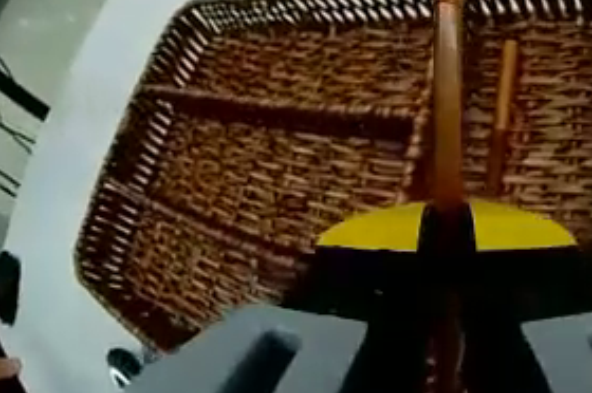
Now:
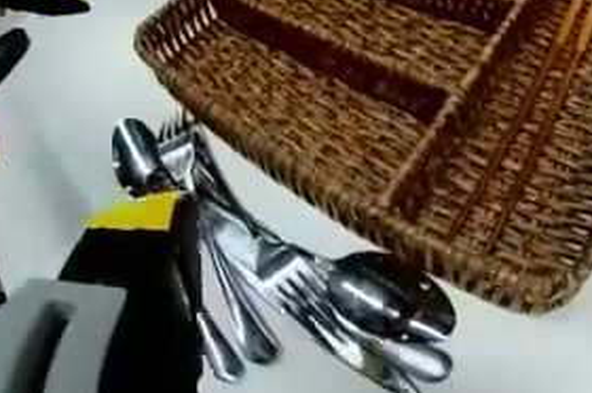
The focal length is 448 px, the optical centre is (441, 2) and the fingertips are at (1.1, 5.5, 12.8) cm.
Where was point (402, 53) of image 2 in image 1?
[320, 205]
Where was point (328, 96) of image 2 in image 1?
[265, 280]
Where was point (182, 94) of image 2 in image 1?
[142, 309]
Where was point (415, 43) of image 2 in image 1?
[329, 184]
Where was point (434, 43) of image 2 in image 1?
[350, 179]
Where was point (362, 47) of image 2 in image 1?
[276, 211]
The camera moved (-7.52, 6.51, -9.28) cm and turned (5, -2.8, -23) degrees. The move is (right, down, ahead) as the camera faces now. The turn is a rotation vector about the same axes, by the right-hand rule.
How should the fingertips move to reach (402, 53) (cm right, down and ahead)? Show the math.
Match in image 1: (320, 205)
Lens distortion: too large to triangulate
Depth: about 32.1 cm
Right of the camera = (x - centre x) * depth / focal length = (402 - 441) * 32.1 / 448 = -2.8 cm
Down from the camera = (y - centre y) * depth / focal length = (53 - 2) * 32.1 / 448 = 3.7 cm
Offset = (right, down, depth) - fingertips = (-2.8, 3.7, 32.1) - (1.1, 5.5, 12.8) = (-3.9, -1.8, 19.3) cm
Would closing now pinch that exact spot? no
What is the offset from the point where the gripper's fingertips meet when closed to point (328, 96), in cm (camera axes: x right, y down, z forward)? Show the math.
Match in image 1: (265, 280)
Lens distortion: too large to triangulate
Depth: about 30.0 cm
Right of the camera: about -7.8 cm
Down from the camera: about 6.5 cm
Offset = (right, down, depth) - fingertips = (-7.8, 6.5, 30.0) - (1.1, 5.5, 12.8) = (-8.9, 1.0, 17.2) cm
Would closing now pinch that exact spot? no
